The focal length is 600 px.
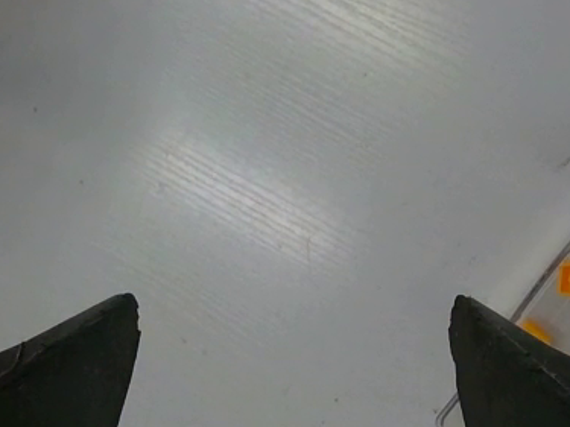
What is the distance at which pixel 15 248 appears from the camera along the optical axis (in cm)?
43.4

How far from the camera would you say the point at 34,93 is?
407 millimetres

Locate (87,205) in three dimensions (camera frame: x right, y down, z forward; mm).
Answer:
(-131, -5, 402)

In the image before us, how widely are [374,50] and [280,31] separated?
5.5 centimetres

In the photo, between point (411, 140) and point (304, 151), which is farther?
point (304, 151)

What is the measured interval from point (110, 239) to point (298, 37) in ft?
0.59

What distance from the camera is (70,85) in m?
0.40

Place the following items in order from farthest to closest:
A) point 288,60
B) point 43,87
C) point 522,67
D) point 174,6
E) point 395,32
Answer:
point 43,87, point 174,6, point 288,60, point 395,32, point 522,67

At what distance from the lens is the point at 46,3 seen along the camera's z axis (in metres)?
0.39

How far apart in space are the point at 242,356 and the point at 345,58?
0.617 feet

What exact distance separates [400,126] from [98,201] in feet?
0.67

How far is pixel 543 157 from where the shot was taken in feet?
0.94

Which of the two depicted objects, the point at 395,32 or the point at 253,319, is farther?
the point at 253,319

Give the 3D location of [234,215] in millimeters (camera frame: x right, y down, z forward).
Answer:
(-30, 1, 360)

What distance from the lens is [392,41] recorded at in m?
0.31

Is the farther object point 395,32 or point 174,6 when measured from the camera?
point 174,6

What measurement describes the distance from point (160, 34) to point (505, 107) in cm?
20.4

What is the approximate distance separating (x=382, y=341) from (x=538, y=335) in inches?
3.29

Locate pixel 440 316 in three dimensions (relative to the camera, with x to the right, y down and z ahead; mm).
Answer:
(84, 56, 318)

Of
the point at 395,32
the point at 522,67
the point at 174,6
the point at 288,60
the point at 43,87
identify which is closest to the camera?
the point at 522,67

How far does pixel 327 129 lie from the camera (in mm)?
330

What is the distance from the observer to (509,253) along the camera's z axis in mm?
300

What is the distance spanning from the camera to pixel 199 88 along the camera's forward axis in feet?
1.17
